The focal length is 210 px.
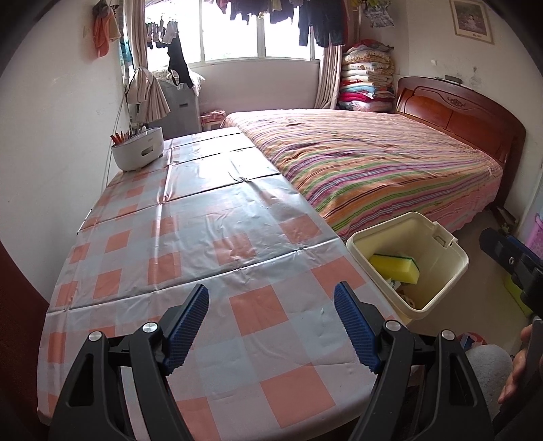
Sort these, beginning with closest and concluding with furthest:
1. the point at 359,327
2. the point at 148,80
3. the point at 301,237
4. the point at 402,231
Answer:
the point at 359,327 → the point at 301,237 → the point at 402,231 → the point at 148,80

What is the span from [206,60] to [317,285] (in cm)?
281.8

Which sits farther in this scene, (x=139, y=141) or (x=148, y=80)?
(x=148, y=80)

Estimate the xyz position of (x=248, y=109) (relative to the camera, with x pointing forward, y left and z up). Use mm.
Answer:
(2410, 302, 1587)

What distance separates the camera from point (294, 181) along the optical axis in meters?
0.534

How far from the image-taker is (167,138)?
181.8 cm

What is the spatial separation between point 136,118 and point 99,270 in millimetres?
1685

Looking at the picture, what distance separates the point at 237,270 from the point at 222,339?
0.332 feet

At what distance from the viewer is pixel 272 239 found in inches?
12.72

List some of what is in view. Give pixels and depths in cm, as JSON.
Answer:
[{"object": "checked tablecloth", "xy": [204, 244], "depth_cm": 31.9}, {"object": "striped bed", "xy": [380, 163], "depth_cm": 53.8}, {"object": "white pen holder", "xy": [137, 153], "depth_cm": 57.4}, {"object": "cream plastic bin", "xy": [441, 271], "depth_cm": 31.1}]

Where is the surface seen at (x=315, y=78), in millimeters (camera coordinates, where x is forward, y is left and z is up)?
(2353, -629, 2174)

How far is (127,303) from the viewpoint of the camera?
22.9 centimetres

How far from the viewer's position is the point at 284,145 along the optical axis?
2.262 ft

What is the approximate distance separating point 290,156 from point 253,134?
0.377 meters

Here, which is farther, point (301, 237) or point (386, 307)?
point (301, 237)

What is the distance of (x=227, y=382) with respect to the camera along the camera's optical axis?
16.3 centimetres

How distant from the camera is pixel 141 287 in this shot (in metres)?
0.251

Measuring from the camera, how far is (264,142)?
76.8 cm
